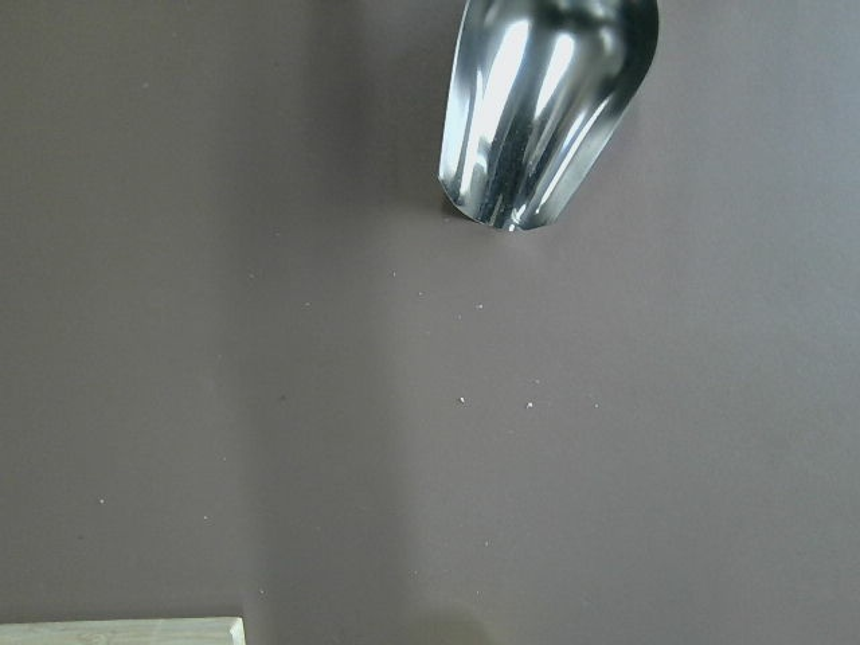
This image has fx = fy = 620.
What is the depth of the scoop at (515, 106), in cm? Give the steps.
Real span ≈ 8.8 cm
Edges: (449, 97), (619, 120)
Apparent span = √((619 - 449)² + (120 - 97)²) = 172 px
Depth = focal length × real span / apparent span = 620 × 8.8 / 172 = 31.7 cm
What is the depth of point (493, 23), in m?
0.314
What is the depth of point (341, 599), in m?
0.378
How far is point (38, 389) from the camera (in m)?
0.379
